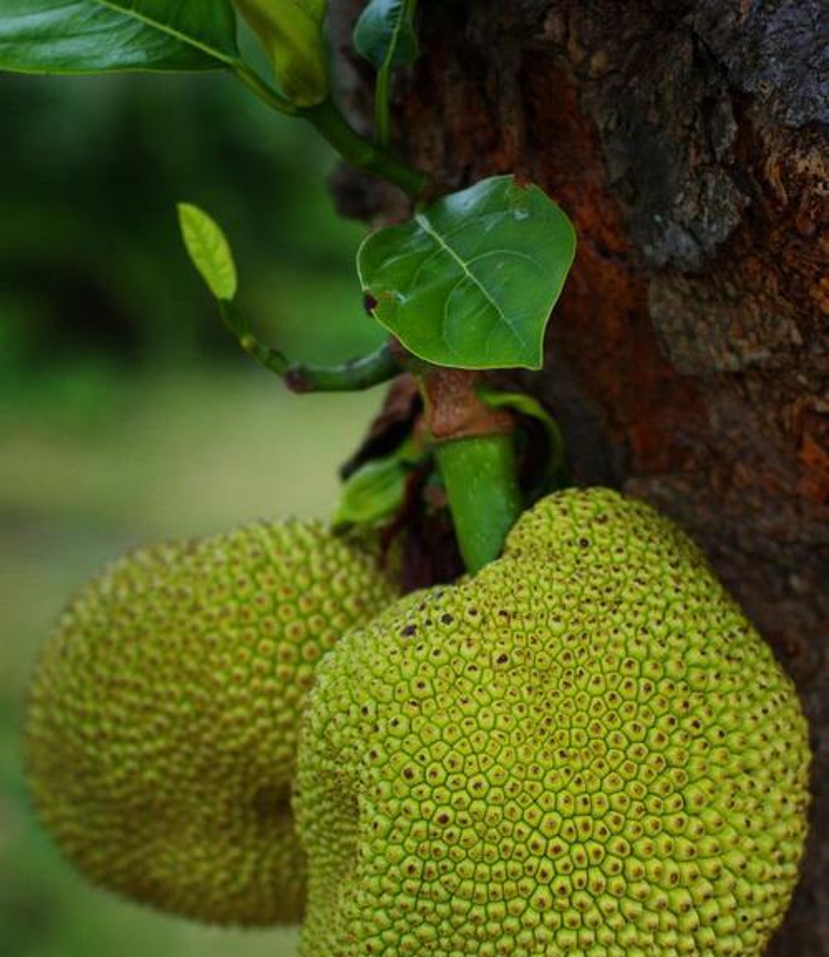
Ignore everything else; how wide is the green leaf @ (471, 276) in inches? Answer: 3.1
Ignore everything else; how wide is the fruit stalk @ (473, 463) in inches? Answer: 1.2
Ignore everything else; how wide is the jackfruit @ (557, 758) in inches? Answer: 7.2
